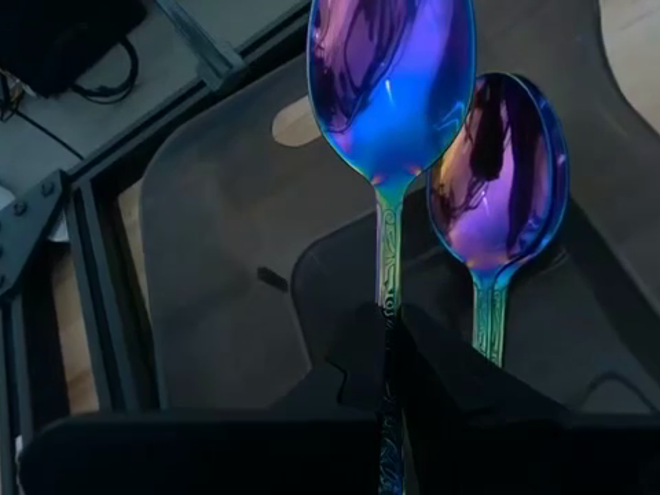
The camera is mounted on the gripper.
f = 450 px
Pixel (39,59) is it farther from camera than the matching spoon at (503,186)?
yes
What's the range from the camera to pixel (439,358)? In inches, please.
2.9 in
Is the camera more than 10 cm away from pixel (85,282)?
yes
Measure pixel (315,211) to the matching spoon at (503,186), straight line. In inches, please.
3.8 in
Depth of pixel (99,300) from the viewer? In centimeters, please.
21.9 cm
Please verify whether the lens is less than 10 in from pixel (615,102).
yes
